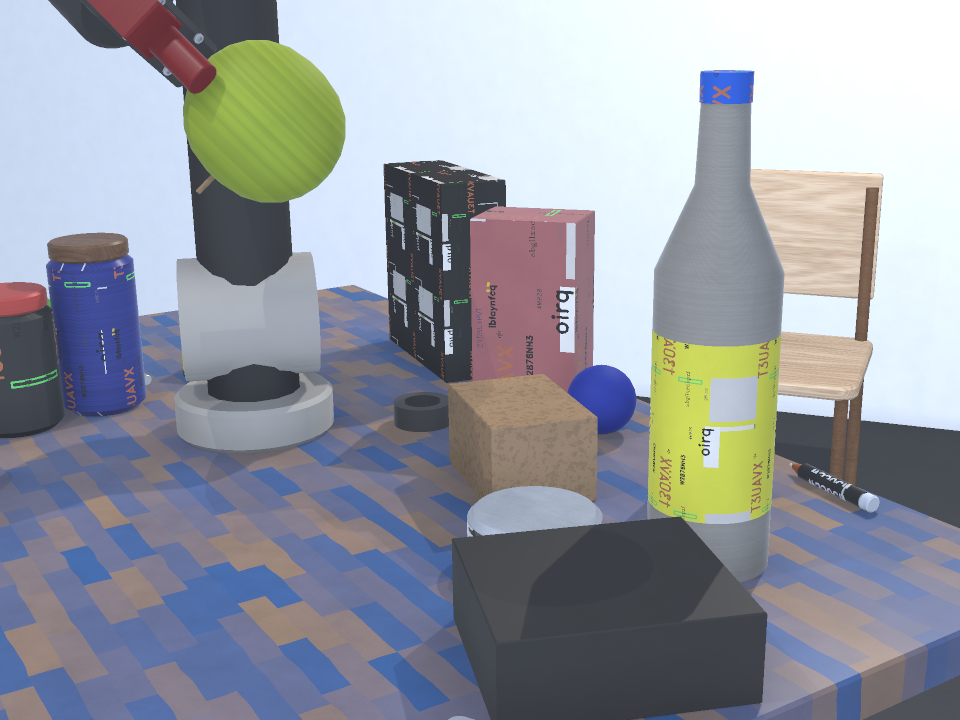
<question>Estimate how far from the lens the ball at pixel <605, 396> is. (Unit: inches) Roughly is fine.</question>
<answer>about 38 inches</answer>
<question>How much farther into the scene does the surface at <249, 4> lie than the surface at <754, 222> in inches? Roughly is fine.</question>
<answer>about 9 inches</answer>
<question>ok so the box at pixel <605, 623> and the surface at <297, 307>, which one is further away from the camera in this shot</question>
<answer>the surface at <297, 307></answer>
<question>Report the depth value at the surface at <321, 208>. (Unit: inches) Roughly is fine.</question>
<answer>about 165 inches</answer>
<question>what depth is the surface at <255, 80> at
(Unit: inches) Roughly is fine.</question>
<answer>about 20 inches</answer>
